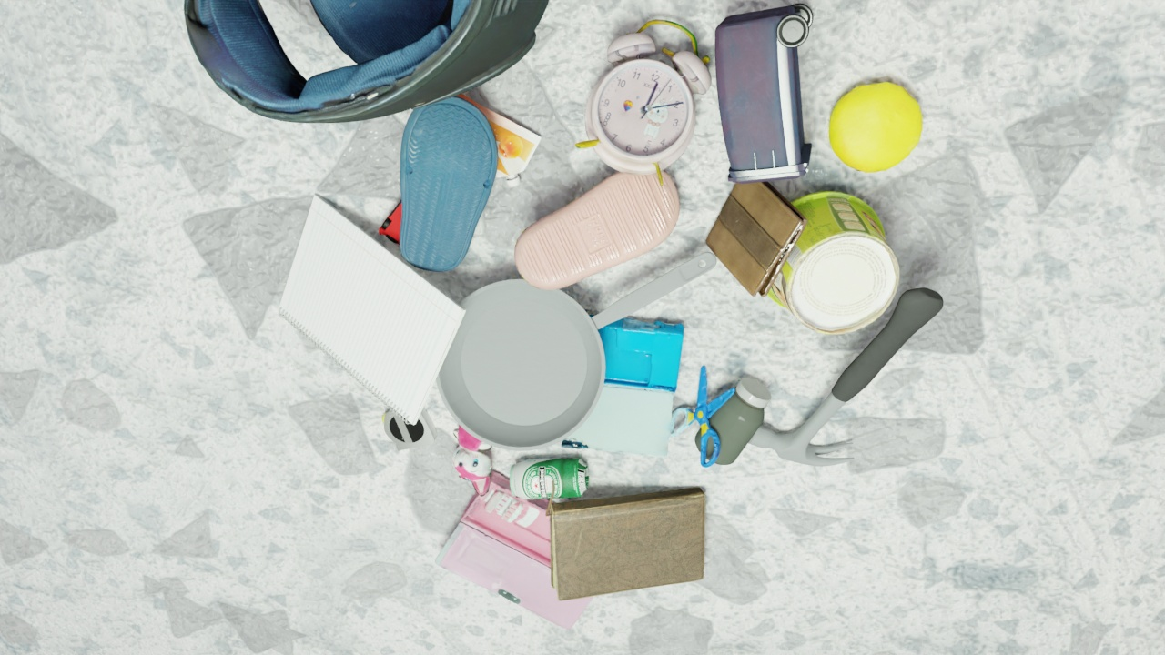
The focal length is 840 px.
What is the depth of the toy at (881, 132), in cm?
86.9
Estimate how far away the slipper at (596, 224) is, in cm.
93.5
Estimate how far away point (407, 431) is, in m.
1.13
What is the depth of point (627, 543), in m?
1.11
